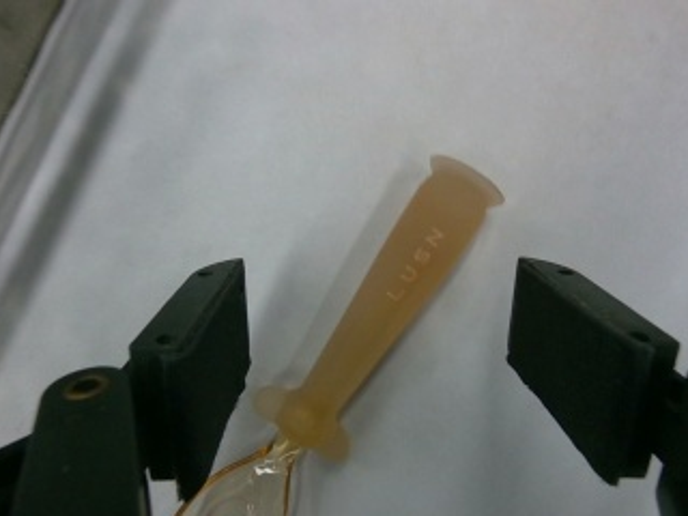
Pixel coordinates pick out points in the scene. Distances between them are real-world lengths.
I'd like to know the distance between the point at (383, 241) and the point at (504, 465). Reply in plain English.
Taking depth into account, the point at (383, 241) and the point at (504, 465) are 7 cm apart.
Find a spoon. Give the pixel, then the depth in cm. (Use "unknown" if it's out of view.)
(394, 312), 12 cm
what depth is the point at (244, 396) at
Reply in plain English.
The image puts the point at (244, 396) at a depth of 12 cm.
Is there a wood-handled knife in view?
No
